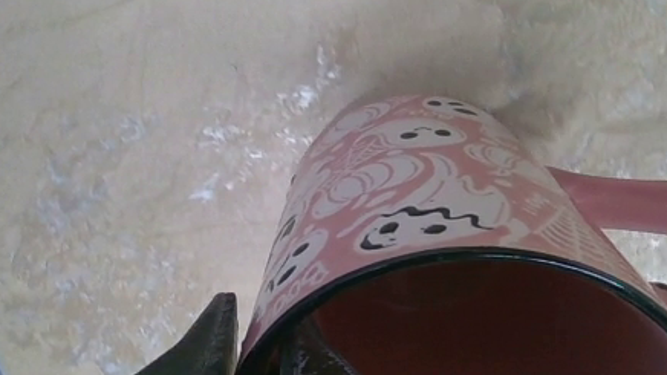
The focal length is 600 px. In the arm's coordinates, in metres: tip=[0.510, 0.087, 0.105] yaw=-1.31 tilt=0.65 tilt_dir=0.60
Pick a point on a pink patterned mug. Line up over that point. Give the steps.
Pink patterned mug: at (439, 218)
Where the gripper would land: (324, 221)
Error right in the picture: about 0.041 m
Error up in the picture: about 0.034 m
Picture right, in the arm's axes = (cos(yaw), sin(yaw)) = (cos(-1.31), sin(-1.31)) = (0.258, -0.966)
Picture up, in the arm's axes = (-sin(yaw), cos(yaw)) = (0.966, 0.258)
Move = error right * picture right + error up * picture up = 0.041 * (0.258, -0.966) + 0.034 * (0.966, 0.258) = (0.043, -0.031) m
Target = tip + move = (0.510, 0.087) + (0.043, -0.031) = (0.553, 0.056) m
Distance to move = sqrt(0.043^2 + (-0.031)^2) = 0.053 m
Already lined up (within 0.02 m)? 0.053 >= 0.02, so no
